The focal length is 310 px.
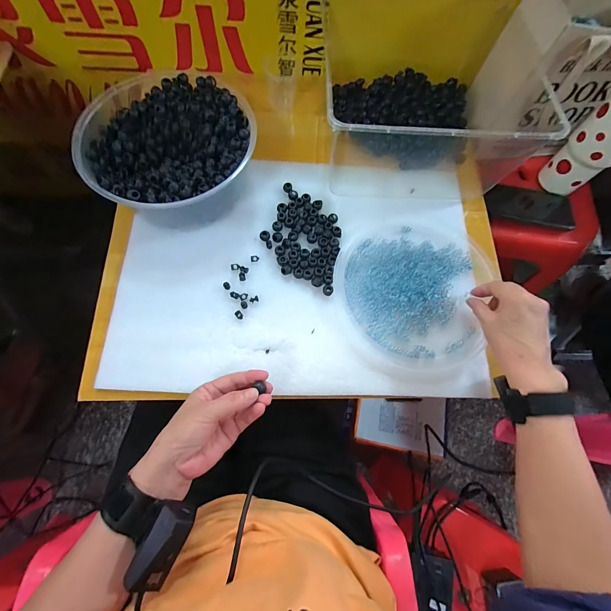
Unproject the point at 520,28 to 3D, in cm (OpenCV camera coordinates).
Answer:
(33.9, -43.6, 48.9)

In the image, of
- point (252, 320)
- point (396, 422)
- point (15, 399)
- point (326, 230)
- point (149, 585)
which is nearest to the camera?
point (149, 585)

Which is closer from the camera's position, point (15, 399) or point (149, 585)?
point (149, 585)

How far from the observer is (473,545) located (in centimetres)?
63.4

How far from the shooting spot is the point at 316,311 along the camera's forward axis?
1.521ft

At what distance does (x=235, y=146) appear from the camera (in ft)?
1.491

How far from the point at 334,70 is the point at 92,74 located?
0.535 meters

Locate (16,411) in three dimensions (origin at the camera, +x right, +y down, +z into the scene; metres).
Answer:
(-0.990, 0.362, 1.063)

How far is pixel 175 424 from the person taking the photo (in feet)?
1.098

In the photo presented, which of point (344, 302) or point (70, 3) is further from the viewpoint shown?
point (70, 3)

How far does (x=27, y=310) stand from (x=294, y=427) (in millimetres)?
1361

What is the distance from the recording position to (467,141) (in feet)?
1.883

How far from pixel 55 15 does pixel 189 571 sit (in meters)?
0.906

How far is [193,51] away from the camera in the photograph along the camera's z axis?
61.0cm

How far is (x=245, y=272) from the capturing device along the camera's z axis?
478mm

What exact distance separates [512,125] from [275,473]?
0.727m

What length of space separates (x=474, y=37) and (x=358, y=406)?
789mm

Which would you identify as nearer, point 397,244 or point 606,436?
point 397,244

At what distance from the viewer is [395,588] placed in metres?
0.375

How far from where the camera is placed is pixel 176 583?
299 millimetres

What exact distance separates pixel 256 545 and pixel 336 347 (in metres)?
0.249

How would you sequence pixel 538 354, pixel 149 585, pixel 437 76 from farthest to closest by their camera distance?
pixel 437 76, pixel 538 354, pixel 149 585

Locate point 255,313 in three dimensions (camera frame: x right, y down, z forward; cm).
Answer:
(-7.4, 1.2, 46.1)
